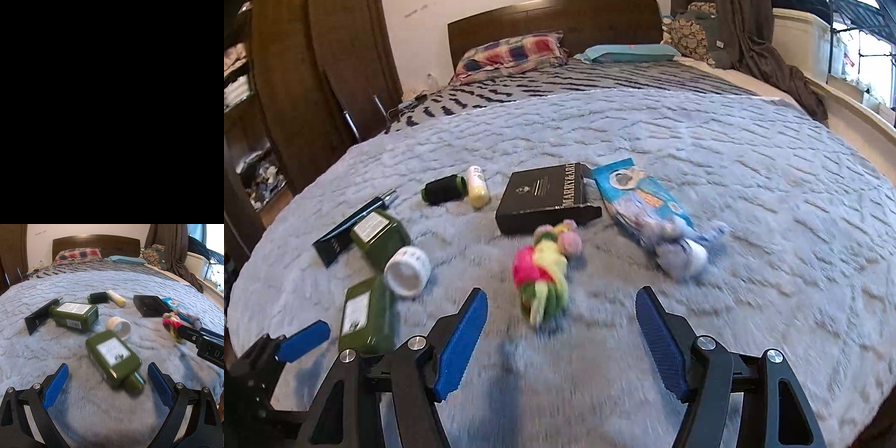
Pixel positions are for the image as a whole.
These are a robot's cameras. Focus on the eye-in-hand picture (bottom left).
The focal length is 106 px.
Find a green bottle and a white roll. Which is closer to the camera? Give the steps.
Green bottle: pixel (114, 356), depth ≈ 10.5 cm
White roll: pixel (121, 327), depth ≈ 15.0 cm
Compare the depths: 10.5 < 15.0
Closer to the camera: green bottle
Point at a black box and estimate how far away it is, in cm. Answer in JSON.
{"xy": [152, 306], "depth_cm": 20.8}
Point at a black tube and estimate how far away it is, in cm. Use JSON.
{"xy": [40, 317], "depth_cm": 16.8}
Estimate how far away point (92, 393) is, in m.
0.098
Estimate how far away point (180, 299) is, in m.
0.319
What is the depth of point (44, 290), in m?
0.310
